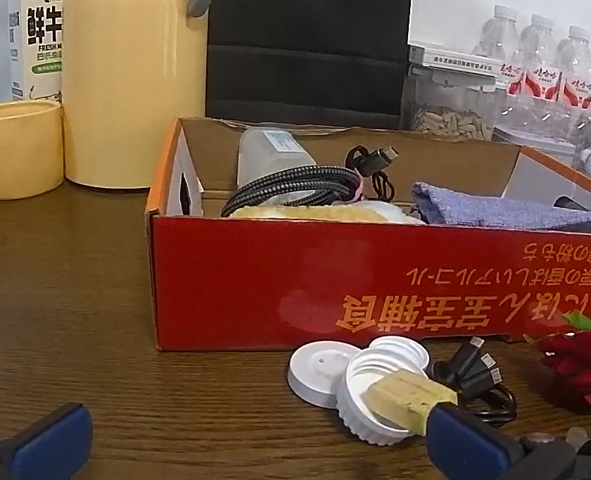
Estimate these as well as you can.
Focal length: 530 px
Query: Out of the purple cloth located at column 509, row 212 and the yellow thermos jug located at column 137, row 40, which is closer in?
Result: purple cloth
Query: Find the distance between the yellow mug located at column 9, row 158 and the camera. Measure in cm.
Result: 40.7
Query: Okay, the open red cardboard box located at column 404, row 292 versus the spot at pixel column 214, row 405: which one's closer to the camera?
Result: spot at pixel column 214, row 405
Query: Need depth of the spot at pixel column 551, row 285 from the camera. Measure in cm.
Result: 26.2
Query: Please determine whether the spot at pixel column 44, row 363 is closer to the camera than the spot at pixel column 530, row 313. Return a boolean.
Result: True
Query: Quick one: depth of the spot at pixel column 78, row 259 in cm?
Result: 32.8
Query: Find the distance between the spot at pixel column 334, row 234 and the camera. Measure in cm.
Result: 22.7
